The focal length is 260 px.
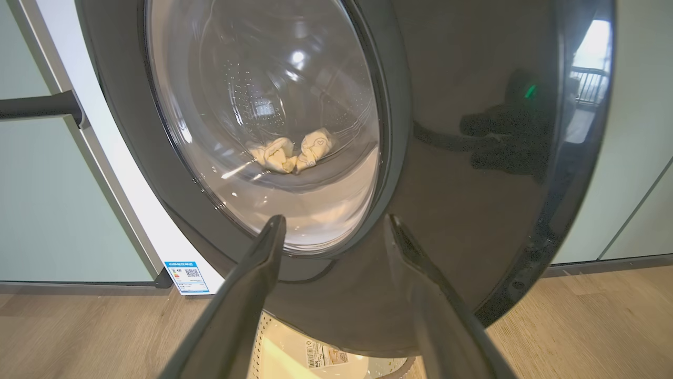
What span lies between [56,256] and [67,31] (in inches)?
18.96

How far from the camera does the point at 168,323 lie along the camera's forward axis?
1.938 feet

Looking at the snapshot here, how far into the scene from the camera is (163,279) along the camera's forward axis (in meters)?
0.592

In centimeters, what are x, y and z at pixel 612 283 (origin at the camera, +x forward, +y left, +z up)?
(65.6, -74.9, -26.7)

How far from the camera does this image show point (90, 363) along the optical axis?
1.689 feet

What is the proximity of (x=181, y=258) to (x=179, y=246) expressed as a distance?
3.8 centimetres

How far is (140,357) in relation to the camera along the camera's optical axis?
52.9cm

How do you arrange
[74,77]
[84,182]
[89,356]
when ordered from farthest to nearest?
[89,356] → [84,182] → [74,77]

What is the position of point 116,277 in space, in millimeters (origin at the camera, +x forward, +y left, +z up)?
(567, 495, -211)

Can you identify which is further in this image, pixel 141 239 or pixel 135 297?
pixel 135 297

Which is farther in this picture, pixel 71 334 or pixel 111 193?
pixel 71 334

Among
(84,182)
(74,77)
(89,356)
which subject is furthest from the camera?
(89,356)

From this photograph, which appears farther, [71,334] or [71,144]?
[71,334]

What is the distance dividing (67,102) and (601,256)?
3.666 ft

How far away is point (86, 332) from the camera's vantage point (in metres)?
0.571

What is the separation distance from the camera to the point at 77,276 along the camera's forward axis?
56.0 cm

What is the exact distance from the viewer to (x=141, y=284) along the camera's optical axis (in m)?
0.606

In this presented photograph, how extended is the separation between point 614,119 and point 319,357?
676mm

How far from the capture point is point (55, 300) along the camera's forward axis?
636mm

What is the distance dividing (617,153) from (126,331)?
3.515 ft

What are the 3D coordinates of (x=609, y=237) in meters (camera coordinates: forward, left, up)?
(0.567, -0.634, -0.123)

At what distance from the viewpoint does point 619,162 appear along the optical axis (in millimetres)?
447

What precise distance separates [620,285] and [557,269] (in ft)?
0.554
